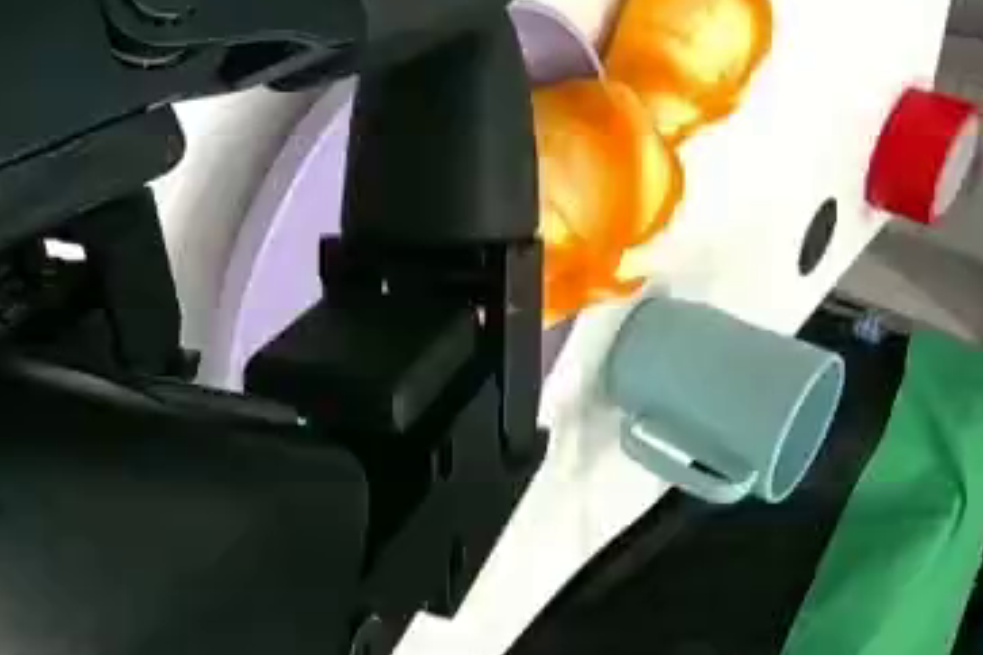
[INFO] depth of the purple plate (cm): 28
[INFO] the red button vs the teal mug nearer: teal mug
[INFO] line length the red button located at (922, 152) to the purple plate located at (253, 263) (cm): 62
